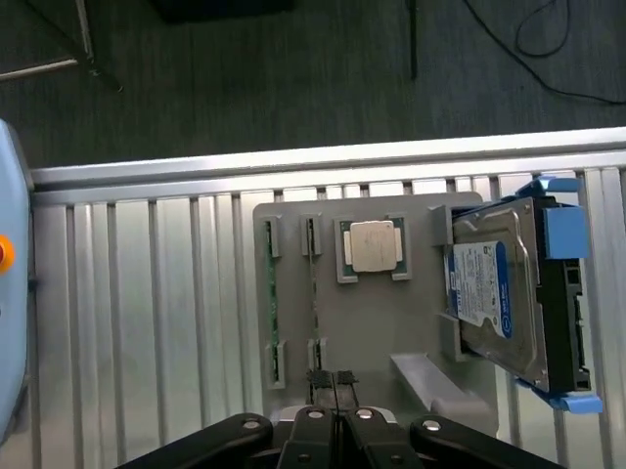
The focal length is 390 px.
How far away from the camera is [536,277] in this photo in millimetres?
197

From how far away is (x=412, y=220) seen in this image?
0.35m

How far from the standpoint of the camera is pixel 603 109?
1230 mm

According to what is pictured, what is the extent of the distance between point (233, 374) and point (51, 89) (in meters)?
1.33

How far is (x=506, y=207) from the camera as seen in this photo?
22.5cm

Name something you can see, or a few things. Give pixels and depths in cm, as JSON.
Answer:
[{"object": "blue-framed hard drive", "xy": [509, 294], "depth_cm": 22.5}, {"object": "grey holder", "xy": [391, 323], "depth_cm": 34.1}, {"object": "CPU", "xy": [372, 247], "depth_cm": 33.2}]

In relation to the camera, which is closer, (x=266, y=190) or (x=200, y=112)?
(x=266, y=190)

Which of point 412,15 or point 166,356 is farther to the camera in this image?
point 412,15

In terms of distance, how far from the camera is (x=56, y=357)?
355mm

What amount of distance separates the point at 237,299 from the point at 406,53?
3.829ft

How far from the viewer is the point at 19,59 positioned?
125.9cm

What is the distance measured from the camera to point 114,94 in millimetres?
1237

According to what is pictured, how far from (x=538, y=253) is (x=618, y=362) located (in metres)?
0.24

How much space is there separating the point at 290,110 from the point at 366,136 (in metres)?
0.26

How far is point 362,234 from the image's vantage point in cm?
33.3

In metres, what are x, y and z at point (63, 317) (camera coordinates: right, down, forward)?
(-0.233, 0.073, 0.357)

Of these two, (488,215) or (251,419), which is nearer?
(251,419)

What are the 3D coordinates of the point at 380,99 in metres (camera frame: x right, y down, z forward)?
(0.217, -0.448, 1.229)
